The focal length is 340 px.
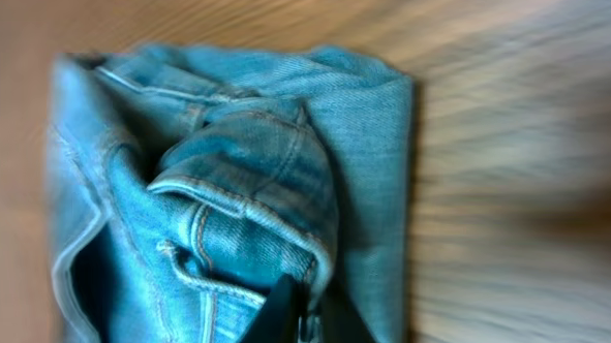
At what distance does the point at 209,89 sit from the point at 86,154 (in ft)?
0.230

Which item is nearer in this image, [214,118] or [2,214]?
[214,118]

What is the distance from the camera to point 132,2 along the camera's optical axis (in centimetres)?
23.0

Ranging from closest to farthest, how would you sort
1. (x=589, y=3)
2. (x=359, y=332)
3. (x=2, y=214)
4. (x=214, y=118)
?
(x=359, y=332)
(x=589, y=3)
(x=214, y=118)
(x=2, y=214)

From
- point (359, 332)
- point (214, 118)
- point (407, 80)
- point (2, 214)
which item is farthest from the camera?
point (2, 214)

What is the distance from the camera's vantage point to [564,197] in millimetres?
94

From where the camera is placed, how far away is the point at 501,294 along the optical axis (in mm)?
108

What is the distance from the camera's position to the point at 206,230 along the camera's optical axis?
0.396ft

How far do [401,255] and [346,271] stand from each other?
0.022m

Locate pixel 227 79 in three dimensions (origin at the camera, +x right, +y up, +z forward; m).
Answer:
(-0.035, 0.042, 0.153)

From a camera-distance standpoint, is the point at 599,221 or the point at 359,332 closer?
the point at 359,332

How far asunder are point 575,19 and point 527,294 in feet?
0.265

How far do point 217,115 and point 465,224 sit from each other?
0.357ft

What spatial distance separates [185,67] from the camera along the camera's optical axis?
166 millimetres

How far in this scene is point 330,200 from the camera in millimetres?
122

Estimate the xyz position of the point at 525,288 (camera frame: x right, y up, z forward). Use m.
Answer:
(0.069, -0.037, 0.104)

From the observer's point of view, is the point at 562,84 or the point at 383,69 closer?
the point at 562,84

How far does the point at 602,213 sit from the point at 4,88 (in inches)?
27.19

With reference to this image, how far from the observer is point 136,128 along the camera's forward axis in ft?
0.544

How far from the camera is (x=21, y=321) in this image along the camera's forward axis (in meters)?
0.679

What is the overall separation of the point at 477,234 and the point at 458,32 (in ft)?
0.216

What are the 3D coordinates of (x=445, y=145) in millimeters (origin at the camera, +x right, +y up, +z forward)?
(47, 9, 113)

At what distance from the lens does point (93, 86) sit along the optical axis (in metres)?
0.175
